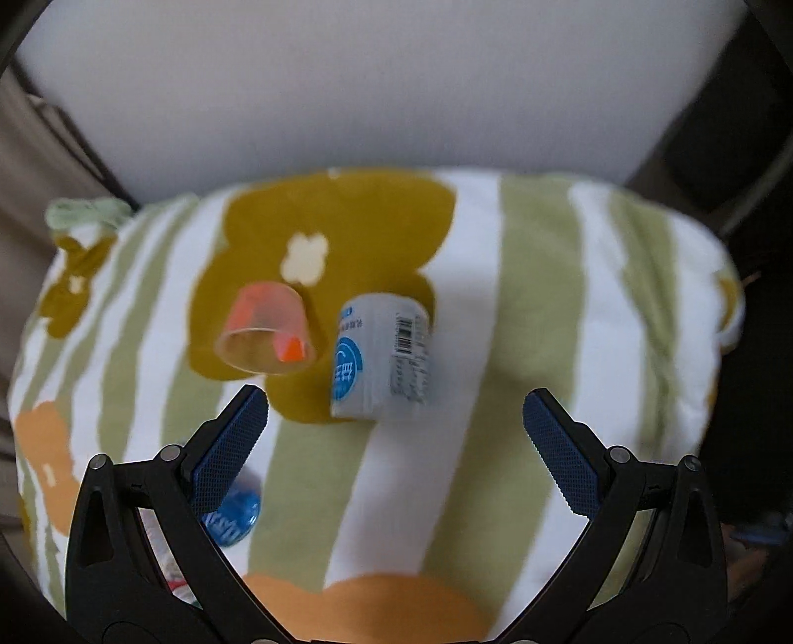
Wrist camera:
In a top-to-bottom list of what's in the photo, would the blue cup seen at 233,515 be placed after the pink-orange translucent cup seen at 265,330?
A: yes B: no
A
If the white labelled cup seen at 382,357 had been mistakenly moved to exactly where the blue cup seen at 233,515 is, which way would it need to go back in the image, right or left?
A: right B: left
A
